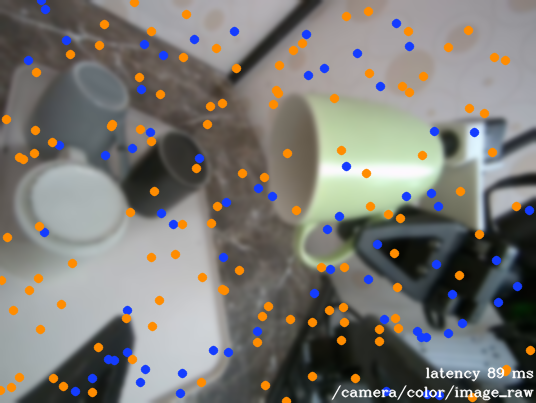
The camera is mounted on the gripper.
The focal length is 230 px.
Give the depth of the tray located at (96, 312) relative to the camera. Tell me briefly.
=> Roughly 24.2 centimetres from the viewpoint.
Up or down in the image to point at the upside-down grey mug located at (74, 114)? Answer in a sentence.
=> Camera frame says up.
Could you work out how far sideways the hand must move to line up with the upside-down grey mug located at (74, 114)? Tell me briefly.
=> 16.1 centimetres to the left or so.
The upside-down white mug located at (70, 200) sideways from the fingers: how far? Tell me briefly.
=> About 14.0 centimetres to the left, I think.
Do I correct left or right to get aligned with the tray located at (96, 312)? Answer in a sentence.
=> Pretty sure it's left.
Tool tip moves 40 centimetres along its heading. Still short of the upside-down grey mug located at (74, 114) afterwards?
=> no
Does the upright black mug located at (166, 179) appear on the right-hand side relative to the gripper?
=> no
